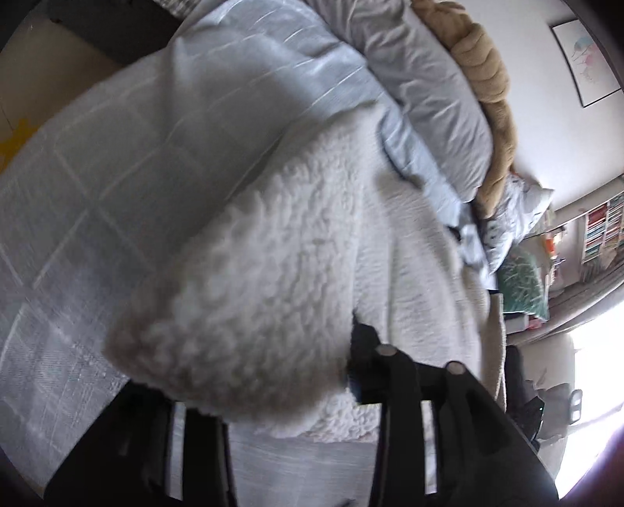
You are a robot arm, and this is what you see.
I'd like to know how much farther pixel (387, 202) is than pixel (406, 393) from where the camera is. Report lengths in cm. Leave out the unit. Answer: 15.9
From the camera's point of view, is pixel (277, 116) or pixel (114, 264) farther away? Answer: pixel (277, 116)
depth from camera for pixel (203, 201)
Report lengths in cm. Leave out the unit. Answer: 14.8
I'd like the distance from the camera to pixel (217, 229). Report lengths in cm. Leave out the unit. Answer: 8.1
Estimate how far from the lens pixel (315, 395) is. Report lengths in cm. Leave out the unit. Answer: 8.0
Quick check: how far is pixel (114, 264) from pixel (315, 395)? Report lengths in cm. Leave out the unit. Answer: 12.0
